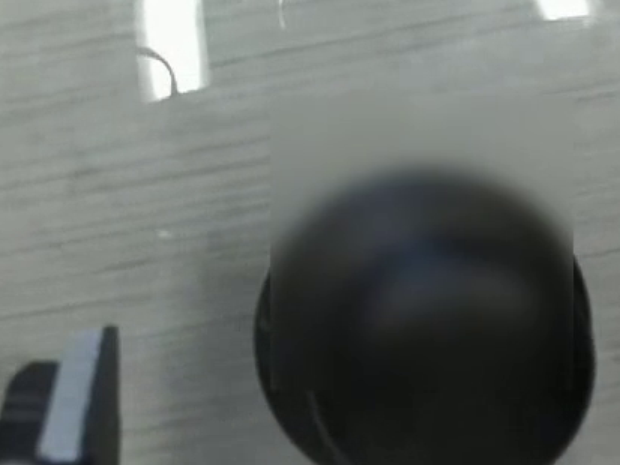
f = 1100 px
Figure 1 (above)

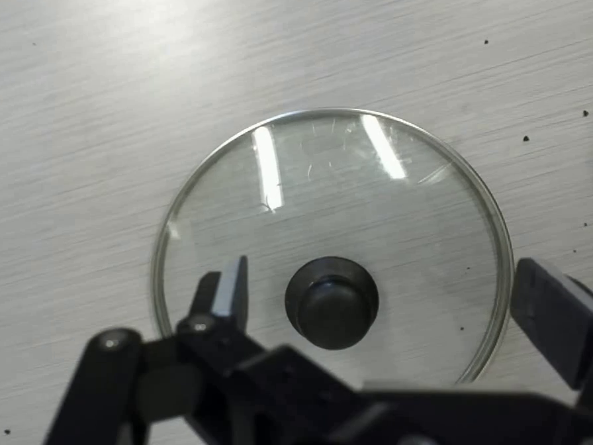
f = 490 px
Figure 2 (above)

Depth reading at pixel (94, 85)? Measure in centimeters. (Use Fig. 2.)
Approximately 32.4 centimeters.
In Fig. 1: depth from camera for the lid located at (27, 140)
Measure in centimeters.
Depth: 21.7 centimeters.
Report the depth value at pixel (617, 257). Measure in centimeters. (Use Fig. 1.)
Looks like 23.5 centimeters.
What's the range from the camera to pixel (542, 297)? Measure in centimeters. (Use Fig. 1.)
That's 17.3 centimeters.
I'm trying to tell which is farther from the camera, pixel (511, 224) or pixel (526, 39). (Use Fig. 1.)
Looks like pixel (526, 39).
